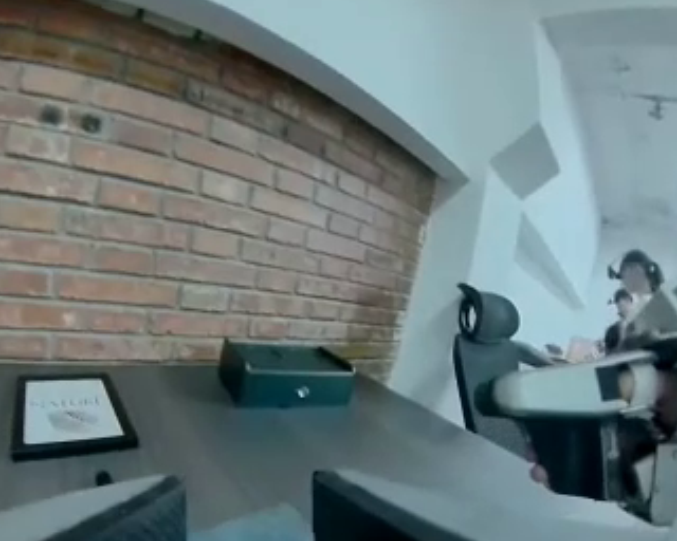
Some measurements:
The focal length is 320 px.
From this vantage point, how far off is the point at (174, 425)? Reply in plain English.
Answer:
From the viewpoint of this photo, the point at (174, 425) is 37.2 cm away.
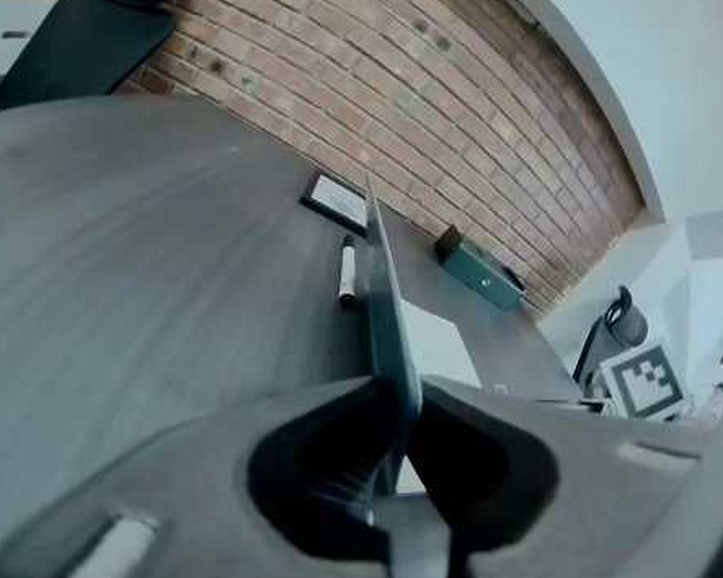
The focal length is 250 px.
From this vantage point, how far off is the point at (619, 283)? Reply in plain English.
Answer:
From the viewpoint of this photo, the point at (619, 283) is 68.0 cm away.
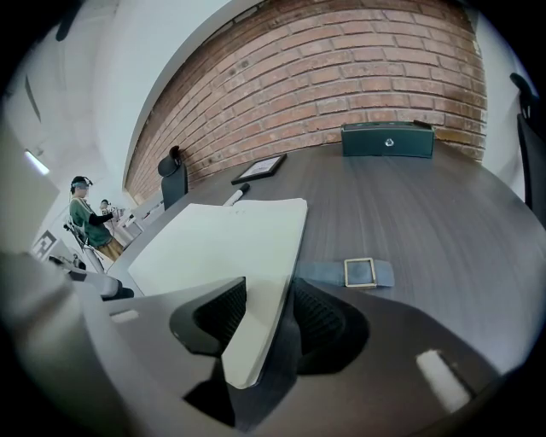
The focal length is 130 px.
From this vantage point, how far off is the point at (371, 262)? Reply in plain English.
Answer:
From the viewpoint of this photo, the point at (371, 262) is 8.9 cm away.
